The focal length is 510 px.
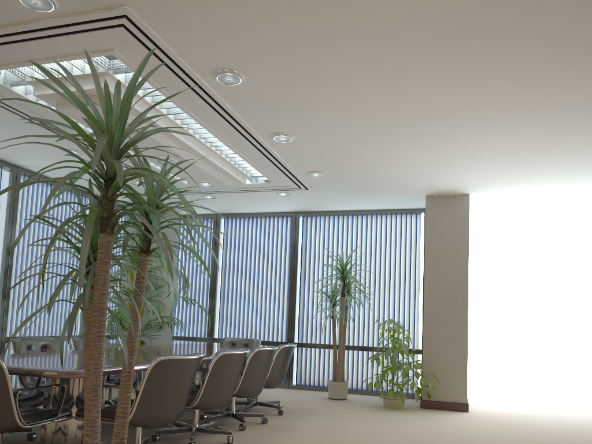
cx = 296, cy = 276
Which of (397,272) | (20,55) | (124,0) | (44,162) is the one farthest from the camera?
(397,272)

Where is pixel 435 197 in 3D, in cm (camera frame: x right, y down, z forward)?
(201, -114, 738)

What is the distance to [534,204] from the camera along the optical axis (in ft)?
25.2

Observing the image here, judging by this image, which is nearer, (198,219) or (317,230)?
(317,230)

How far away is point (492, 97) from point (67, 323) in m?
3.75

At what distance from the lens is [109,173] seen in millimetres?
1729

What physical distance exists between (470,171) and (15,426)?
212 inches

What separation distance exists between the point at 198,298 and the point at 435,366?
14.7ft

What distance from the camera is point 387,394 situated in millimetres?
7280

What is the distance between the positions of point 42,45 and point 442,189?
203 inches

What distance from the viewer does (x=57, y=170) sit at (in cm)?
692

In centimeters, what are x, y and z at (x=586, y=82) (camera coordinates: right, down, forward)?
(221, -148, 388)

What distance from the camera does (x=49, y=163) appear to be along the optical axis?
6583mm

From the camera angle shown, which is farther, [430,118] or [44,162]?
[44,162]

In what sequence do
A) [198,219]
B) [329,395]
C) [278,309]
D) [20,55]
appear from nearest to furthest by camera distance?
[20,55] → [329,395] → [278,309] → [198,219]

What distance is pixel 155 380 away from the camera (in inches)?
144

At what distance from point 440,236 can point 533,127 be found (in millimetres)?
2663

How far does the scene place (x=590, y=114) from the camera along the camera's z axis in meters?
4.44

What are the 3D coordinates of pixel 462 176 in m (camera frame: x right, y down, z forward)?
(2.09, -1.25, 6.42)

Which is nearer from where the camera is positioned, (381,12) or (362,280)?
(381,12)

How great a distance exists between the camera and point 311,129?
5.07 metres

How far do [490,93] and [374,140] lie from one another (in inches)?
54.8

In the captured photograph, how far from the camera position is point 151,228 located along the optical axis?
155 cm
